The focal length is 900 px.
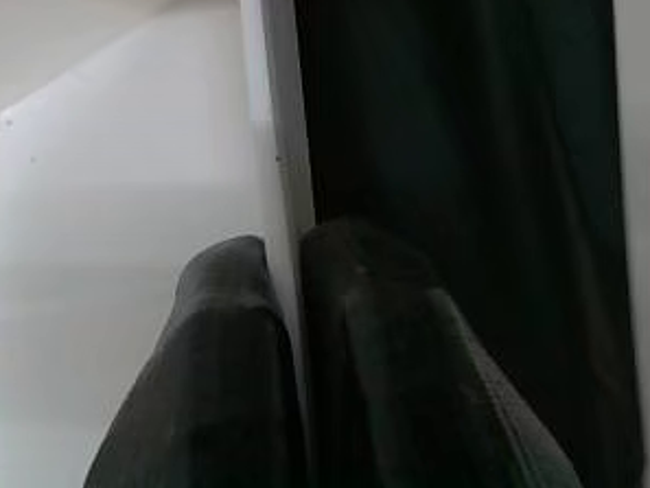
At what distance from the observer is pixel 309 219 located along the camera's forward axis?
0.102 m

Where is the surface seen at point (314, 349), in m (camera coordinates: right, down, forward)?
(-0.001, 0.009, 0.079)

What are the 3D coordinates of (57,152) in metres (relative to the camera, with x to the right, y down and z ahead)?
(-0.047, -0.016, 0.153)

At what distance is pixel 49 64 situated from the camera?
0.514 feet

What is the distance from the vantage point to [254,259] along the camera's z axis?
0.085 m

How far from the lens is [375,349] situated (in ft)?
0.231

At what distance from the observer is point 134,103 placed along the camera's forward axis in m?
0.152

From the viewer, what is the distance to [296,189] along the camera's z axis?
9.7cm

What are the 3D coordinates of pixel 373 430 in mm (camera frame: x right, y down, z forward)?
(3, 13, 66)

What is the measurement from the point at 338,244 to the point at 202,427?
26 mm

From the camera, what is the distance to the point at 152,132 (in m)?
0.148

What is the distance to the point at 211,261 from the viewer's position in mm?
85

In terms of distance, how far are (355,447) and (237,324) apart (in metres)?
0.014

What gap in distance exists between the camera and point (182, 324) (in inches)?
2.94

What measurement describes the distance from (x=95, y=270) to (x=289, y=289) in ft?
0.226
